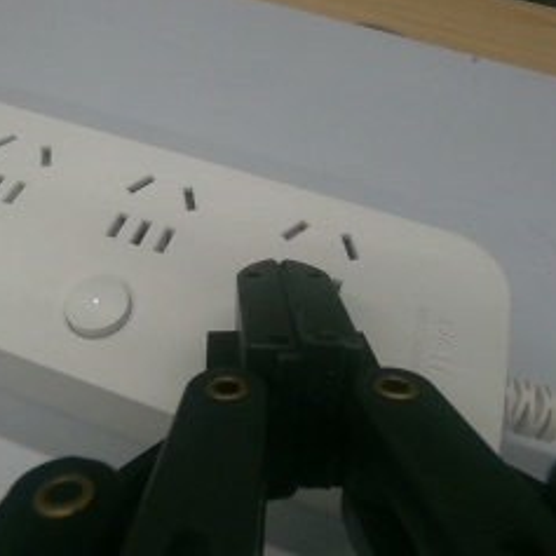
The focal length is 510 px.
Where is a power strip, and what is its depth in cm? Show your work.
Location: (17, 242)
Edge pixels: (78, 416), (154, 149)
Apparent span = √((154 − 78)² + (416 − 149)²) = 278 px
Actual span ≈ 7.1 cm
Depth = focal length × actual span / apparent span = 510 × 7.1 / 278 = 13.0 cm
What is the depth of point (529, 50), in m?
0.26
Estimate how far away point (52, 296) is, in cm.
11.4
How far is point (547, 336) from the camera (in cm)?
14.8
